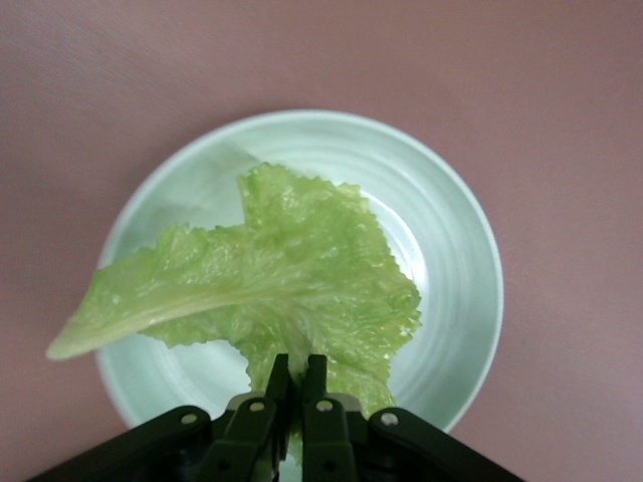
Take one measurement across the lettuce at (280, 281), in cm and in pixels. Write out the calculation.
Physical span: about 13.5 cm
Edges: (128, 256), (417, 304)
Apparent span = sqrt((417 - 128)^2 + (304 - 256)^2) = 293 px
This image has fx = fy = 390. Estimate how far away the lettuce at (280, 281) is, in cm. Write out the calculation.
Depth = focal length * physical span / apparent span = 390 * 13.5 / 293 = 18.0 cm
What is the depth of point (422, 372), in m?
0.22
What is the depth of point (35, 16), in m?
0.17
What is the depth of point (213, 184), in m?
0.18
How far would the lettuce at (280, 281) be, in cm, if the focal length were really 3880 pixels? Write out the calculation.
Depth = focal length * physical span / apparent span = 3880 * 13.5 / 293 = 178.8 cm
